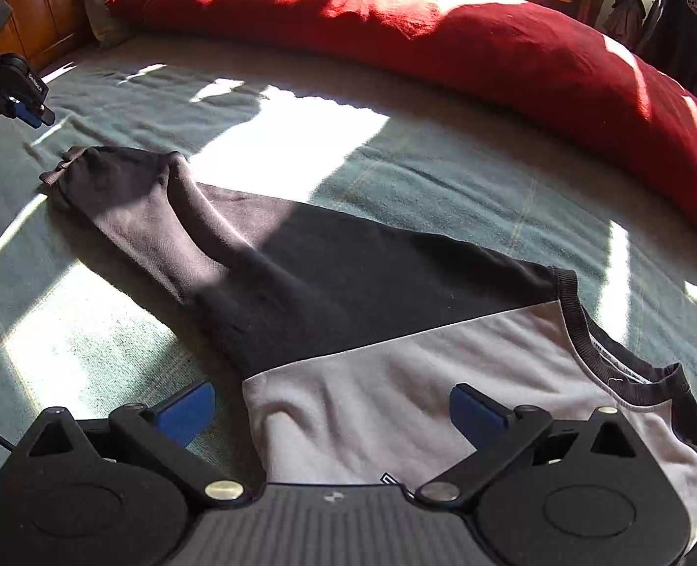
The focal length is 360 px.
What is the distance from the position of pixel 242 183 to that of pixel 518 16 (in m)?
0.544

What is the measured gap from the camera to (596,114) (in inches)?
14.96

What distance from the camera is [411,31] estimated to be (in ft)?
1.450

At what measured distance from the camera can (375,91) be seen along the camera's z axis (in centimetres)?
47.6

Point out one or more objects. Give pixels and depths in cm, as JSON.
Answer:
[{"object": "black collar", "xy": [606, 356], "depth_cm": 25.0}, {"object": "green blanket", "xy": [444, 198], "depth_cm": 34.9}, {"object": "long red duvet", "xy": [493, 45], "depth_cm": 41.3}, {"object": "grey sweatshirt", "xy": [394, 405], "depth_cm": 22.6}, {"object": "ribbed cuff", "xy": [53, 175], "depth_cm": 34.7}]

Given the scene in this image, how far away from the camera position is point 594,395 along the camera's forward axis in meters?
0.227

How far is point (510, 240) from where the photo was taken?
0.322 meters

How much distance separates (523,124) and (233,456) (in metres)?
0.536

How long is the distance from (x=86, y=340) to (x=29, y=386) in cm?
7.3

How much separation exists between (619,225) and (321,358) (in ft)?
1.280

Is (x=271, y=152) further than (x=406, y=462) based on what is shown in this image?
Yes

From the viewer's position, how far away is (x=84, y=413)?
0.207 meters

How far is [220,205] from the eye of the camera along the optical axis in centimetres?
32.9

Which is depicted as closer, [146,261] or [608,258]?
[146,261]

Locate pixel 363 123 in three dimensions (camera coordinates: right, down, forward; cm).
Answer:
(2.0, -19.8, 42.4)

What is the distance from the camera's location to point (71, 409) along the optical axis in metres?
0.207

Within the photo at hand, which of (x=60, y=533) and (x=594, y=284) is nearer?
(x=60, y=533)

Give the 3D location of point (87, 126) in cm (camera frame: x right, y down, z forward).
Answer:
(-40.5, -25.5, 43.0)
